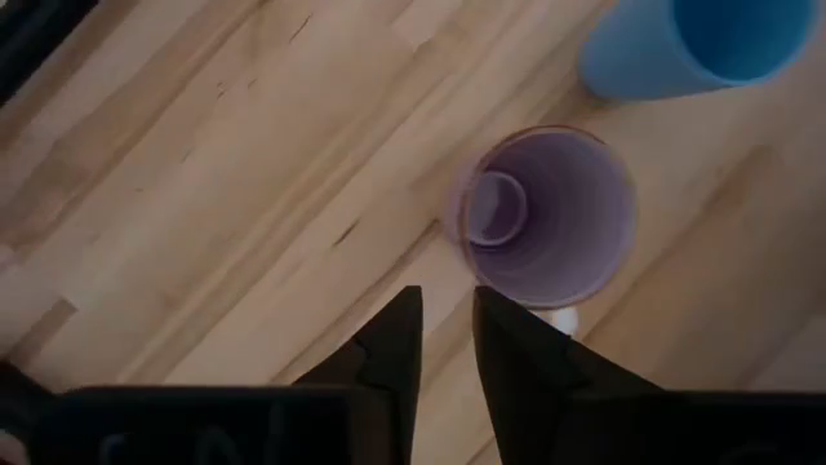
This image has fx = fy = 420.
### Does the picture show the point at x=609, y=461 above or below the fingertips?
below

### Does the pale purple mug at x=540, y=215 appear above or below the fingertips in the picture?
above

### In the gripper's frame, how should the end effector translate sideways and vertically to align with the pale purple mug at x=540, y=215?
2.8 in right; 1.0 in down

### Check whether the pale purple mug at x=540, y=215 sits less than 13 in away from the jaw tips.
yes

